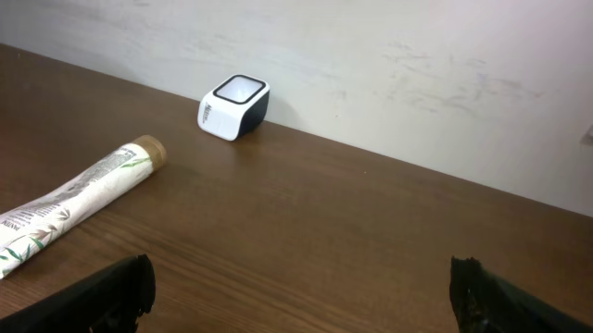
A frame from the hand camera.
Q1. how far do I still have to push forward to be even with the cream tube
(Unit: mm) Leave out the unit.
A1. 149

Q2. How far left or right should I steer the arm to line up with the cream tube? (Unit: mm)
A2. left by 234

